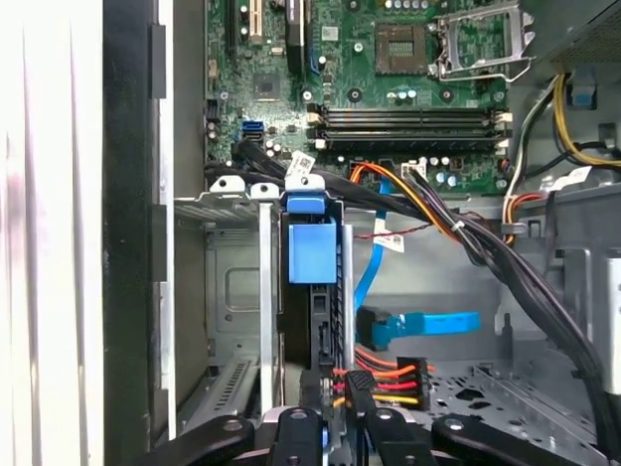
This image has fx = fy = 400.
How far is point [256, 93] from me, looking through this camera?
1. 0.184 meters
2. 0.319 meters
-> 2
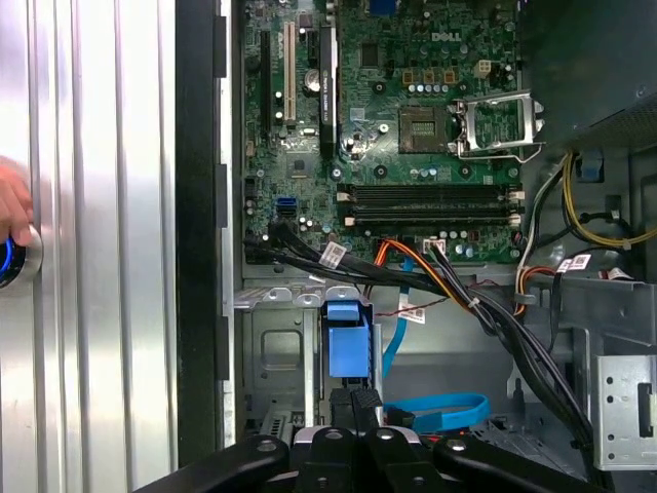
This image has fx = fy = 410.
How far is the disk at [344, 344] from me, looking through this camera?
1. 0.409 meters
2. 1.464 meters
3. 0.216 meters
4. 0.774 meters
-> 3
